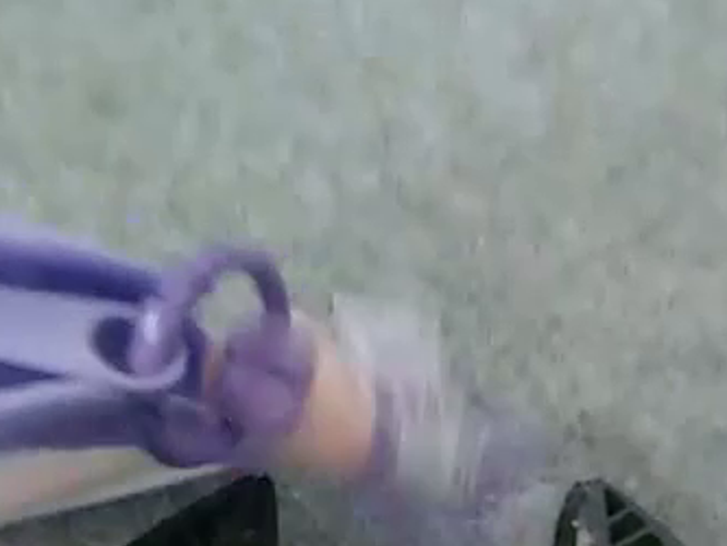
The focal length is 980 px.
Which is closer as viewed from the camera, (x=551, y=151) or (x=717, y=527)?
(x=717, y=527)

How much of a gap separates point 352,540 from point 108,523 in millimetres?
66

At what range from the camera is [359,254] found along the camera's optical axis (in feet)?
0.998

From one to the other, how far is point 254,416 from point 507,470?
17.1 cm

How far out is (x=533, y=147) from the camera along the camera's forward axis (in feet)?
1.060

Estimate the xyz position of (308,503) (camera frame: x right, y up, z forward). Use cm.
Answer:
(-1.5, -6.1, 25.9)

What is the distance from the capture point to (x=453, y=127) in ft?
1.086

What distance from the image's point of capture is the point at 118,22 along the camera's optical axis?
374 mm

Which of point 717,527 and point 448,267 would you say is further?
point 448,267

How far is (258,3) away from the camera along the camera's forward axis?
37.4 cm

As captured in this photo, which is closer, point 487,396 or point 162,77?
point 487,396

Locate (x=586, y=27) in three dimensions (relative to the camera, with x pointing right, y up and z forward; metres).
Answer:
(0.078, 0.086, 0.352)

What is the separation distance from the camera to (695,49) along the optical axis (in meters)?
0.342

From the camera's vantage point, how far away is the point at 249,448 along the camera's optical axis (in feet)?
0.337

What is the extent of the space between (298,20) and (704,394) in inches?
7.79

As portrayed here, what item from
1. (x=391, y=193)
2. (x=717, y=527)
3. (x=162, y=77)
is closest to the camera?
(x=717, y=527)

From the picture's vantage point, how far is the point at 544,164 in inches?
12.53

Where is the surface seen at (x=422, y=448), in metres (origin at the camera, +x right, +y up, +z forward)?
(0.016, -0.048, 0.265)

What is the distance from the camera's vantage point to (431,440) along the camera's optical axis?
267 millimetres

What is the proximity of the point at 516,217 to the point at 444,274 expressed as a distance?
0.031 meters

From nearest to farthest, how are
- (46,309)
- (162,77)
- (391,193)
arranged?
(46,309)
(391,193)
(162,77)

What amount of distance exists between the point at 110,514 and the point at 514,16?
0.221 m

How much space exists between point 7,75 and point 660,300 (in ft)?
0.794
